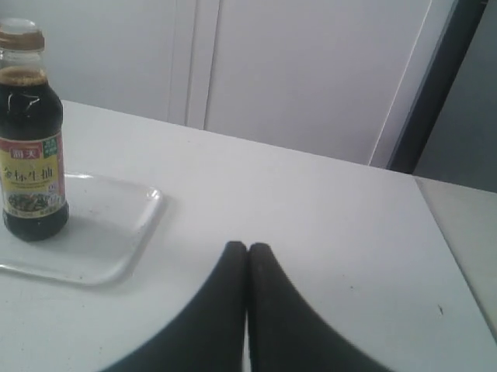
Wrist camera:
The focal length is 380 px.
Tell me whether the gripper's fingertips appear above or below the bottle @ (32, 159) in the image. Below
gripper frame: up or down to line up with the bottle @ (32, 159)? Down
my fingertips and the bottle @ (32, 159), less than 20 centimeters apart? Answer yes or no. No
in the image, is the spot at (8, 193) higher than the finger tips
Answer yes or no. Yes
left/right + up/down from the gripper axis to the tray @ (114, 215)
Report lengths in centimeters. Left 17.0 centimeters, down 16.1 centimeters
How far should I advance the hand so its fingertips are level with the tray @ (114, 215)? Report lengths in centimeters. 35.2 centimeters
